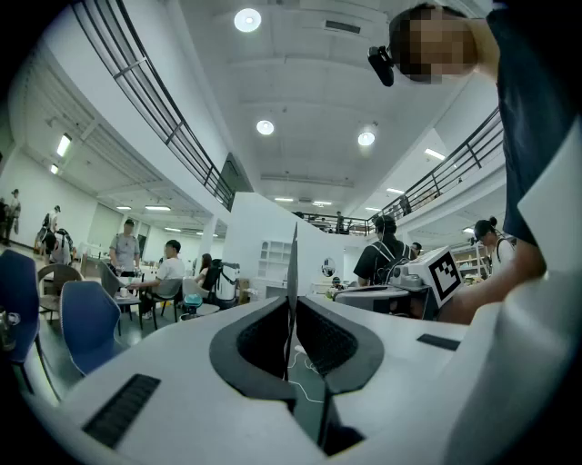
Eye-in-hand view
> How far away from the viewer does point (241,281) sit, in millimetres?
I'd say 3685 millimetres.
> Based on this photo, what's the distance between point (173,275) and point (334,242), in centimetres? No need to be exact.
My estimate is 464 centimetres.
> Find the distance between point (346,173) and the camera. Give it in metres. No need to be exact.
Maybe 6.79 metres.
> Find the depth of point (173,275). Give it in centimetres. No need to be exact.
I'd estimate 165 centimetres.
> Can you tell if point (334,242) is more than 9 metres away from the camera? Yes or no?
No
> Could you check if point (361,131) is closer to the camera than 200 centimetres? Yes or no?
No
